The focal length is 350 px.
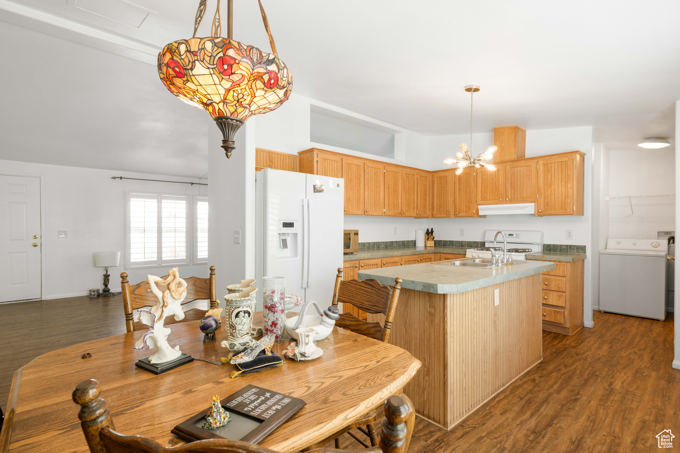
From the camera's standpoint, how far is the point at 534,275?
117 inches

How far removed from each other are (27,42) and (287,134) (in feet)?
7.26

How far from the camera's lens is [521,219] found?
16.0ft

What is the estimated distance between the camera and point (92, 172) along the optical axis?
6.48m

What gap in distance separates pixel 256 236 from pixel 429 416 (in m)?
2.03

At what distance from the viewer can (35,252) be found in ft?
19.5

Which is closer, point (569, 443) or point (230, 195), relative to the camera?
point (569, 443)

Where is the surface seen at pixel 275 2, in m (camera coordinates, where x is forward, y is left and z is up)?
(2.18, 0.41, 1.40)

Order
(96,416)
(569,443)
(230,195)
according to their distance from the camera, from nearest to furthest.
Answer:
1. (96,416)
2. (569,443)
3. (230,195)

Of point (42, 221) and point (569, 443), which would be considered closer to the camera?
point (569, 443)

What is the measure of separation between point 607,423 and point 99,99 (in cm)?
527

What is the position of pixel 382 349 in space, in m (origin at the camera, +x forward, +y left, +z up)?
(1.31, -0.16, -0.46)

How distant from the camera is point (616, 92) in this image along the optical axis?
3.30 m

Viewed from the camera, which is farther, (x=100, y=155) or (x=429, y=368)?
(x=100, y=155)

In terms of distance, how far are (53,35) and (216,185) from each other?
69.1 inches

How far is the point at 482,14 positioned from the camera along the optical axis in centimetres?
222

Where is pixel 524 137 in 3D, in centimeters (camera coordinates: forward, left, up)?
(479, -253, 122)

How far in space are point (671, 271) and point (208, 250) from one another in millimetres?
6030

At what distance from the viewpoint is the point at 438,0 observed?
2104 mm

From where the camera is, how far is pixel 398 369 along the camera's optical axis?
1122 millimetres

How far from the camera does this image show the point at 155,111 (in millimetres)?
4148

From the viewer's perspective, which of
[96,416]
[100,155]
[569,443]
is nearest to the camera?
[96,416]

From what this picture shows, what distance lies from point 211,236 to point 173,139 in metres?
2.21
